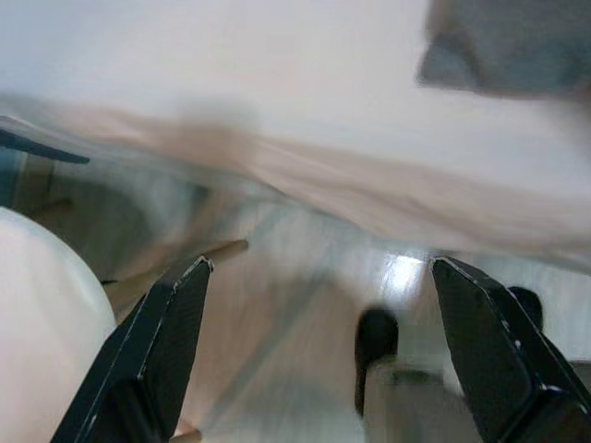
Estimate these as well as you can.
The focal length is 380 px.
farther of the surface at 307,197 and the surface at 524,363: the surface at 307,197
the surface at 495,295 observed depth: 8 centimetres
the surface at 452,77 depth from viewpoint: 23 centimetres
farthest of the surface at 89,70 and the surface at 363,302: the surface at 363,302
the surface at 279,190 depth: 37 centimetres
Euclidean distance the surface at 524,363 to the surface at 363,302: 59 centimetres
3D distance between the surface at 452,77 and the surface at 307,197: 17 centimetres
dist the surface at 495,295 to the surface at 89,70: 32 centimetres
